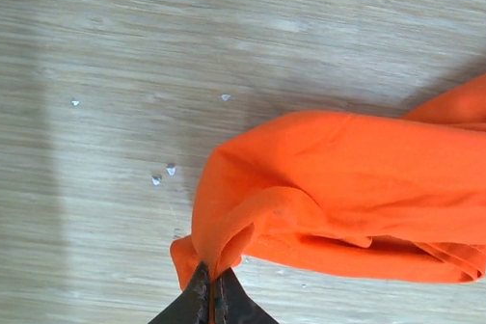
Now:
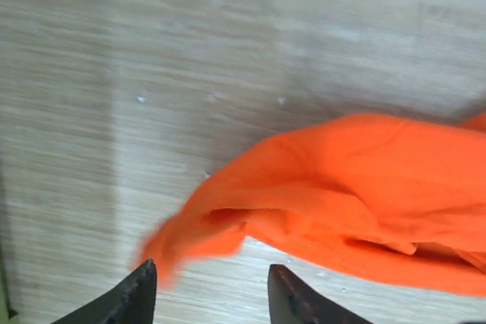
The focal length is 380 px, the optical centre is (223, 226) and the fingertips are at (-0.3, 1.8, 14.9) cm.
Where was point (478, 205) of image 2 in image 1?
[427, 196]
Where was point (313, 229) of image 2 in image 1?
[268, 229]
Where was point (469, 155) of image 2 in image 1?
[417, 148]
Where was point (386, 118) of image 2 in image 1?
[329, 114]
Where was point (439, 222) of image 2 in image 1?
[389, 215]
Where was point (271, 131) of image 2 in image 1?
[217, 130]
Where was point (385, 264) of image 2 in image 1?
[342, 258]
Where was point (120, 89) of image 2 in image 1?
[51, 93]
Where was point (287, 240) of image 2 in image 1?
[244, 241]
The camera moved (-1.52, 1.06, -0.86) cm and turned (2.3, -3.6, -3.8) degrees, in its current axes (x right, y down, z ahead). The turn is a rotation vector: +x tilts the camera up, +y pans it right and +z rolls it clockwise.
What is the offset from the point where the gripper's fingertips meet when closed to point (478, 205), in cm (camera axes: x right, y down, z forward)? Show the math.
Same point in image 1: (427, 196)
Lens distortion: small
Without the rotation = (427, 196) rotated by (-2.3, 3.6, 3.8) degrees = (460, 225)
Shift in y = 225 − 205 = 20 px
Pixels from centre = 225 − 226 = -1 px
Depth = (focal length × move down − pixels from centre × move ahead) / shift = (380 × 1.06 − (-1) × (-0.86)) / 20 = (402.8 − 0.86) / 20 = 401.94 / 20 = 20.1 cm
Right of the camera ≈ 13.7 cm
Down from the camera ≈ -1.1 cm
Offset = (right, down, depth) − fingertips = (13.7, -1.1, 20.1) − (-0.3, 1.8, 14.9) = (14.0, -2.9, 5.2) cm
Between the fingers? no
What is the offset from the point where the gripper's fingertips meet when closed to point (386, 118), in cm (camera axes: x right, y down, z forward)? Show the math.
Same point in image 1: (329, 114)
Lens distortion: small
Without the rotation = (329, 114) rotated by (-2.3, 3.6, 3.8) degrees = (361, 136)
Shift in x = 361 − 386 = -25 px
Pixels from centre = 361 − 223 = 138 px
Depth = (focal length × move right − pixels from centre × move ahead) / shift = (380 × (-1.52) − 138 × (-0.86)) / (-25) = (-577.6 − (-118.68)) / (-25) = -458.92 / (-25) = 18.4 cm
Right of the camera = (x − centre x) × depth / focal length = (386 − 223) × 18.4 / 380 = 7.9 cm
Down from the camera = (y − centre y) × depth / focal length = (118 − 226) × 18.4 / 380 = -5.2 cm
Offset = (right, down, depth) − fingertips = (7.9, -5.2, 18.4) − (-0.3, 1.8, 14.9) = (8.2, -7.0, 3.5) cm
Between the fingers? no
